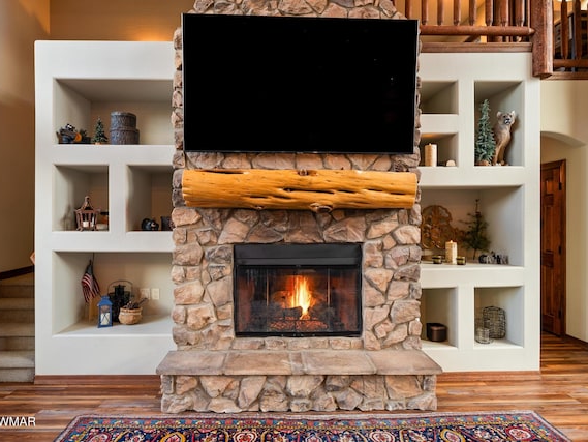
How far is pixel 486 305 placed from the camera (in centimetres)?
392

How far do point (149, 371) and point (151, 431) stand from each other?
2.68 feet

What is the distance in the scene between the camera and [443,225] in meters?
3.94

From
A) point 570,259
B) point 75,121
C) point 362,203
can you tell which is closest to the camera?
point 362,203

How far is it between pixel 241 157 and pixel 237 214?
428mm

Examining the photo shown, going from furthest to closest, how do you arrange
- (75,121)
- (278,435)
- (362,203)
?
(75,121), (362,203), (278,435)

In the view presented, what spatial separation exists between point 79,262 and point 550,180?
513 centimetres

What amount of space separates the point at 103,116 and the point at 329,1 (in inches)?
90.6

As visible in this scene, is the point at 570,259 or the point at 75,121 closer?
the point at 75,121

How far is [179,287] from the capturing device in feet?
9.88

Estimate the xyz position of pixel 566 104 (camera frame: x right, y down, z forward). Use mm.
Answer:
(2722, -1165, 4126)

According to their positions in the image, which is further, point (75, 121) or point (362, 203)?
point (75, 121)

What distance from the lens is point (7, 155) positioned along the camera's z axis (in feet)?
13.2

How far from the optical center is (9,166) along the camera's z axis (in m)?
4.04

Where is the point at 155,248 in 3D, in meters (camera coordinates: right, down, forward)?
(-1.14, 0.23, 3.30)

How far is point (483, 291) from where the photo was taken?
3941 mm

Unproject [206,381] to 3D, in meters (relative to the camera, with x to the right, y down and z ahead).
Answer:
(-0.59, 1.08, 2.72)

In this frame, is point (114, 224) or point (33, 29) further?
point (33, 29)

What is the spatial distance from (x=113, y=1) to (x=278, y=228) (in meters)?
3.91

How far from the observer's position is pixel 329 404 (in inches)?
109

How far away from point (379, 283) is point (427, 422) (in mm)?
971

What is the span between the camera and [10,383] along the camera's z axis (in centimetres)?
320

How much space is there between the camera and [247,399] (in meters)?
2.75
